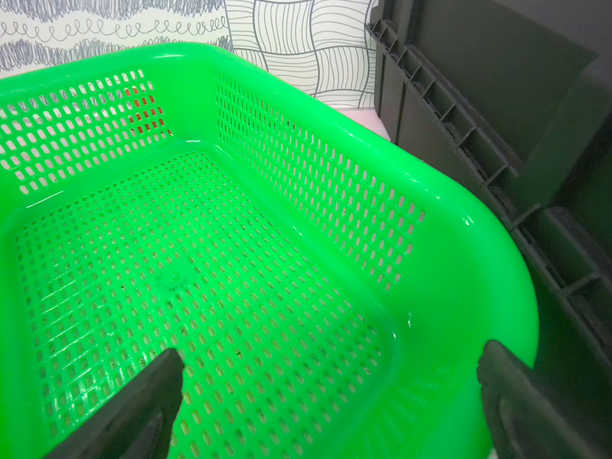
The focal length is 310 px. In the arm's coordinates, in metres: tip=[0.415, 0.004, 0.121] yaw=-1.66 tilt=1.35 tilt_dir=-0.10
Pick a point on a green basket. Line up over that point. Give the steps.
Green basket: at (484, 251)
Where the gripper would land: (325, 454)
Gap right in the picture ≈ 0.069 m
Gap up in the picture ≈ 0.047 m
Picture right, in the arm's axes = (cos(yaw), sin(yaw)) = (cos(-1.66), sin(-1.66)) = (-0.089, -0.996)
Picture up, in the arm's axes = (-sin(yaw), cos(yaw)) = (0.996, -0.089)
Move = gap right × picture right + gap up × picture up = 0.069 × (-0.089, -0.996) + 0.047 × (0.996, -0.089) = (0.041, -0.073) m
Target = tip + move = (0.415, 0.004) + (0.041, -0.073) = (0.456, -0.069) m
Length of the move = √(0.041² + (-0.073)²) = 0.084 m
Already lined up (within 0.02 m)? 0.084 ≥ 0.02, so no
